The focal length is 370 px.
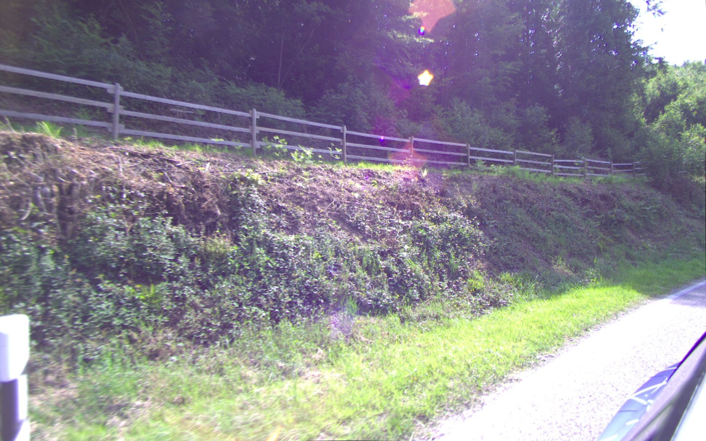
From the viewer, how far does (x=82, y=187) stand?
184 inches

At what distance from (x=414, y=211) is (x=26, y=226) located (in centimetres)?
722

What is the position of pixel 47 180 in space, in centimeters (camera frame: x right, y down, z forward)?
(-373, -43, 452)

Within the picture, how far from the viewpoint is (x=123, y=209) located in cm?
500

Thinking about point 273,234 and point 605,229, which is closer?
point 273,234

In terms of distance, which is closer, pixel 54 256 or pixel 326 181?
pixel 54 256

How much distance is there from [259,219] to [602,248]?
11.6m

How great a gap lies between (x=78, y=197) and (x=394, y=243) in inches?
212

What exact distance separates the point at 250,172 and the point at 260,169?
67 cm

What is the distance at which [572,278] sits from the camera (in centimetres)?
915

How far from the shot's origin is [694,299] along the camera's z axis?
6778 mm

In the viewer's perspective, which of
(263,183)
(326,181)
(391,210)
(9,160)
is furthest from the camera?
(391,210)

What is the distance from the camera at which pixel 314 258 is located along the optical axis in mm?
6311

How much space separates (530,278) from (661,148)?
1734 cm

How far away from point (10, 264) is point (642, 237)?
1862cm

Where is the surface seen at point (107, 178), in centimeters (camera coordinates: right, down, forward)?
(-332, -50, 504)

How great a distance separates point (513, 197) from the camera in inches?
466

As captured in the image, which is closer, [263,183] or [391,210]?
[263,183]

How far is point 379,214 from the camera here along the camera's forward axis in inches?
323

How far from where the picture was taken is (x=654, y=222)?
1557 cm

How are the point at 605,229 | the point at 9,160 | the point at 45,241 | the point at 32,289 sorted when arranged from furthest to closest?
the point at 605,229
the point at 9,160
the point at 45,241
the point at 32,289

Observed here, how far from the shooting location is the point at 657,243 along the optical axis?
47.6 ft

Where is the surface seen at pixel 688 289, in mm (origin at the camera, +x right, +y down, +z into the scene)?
(7206, 1484, 7721)
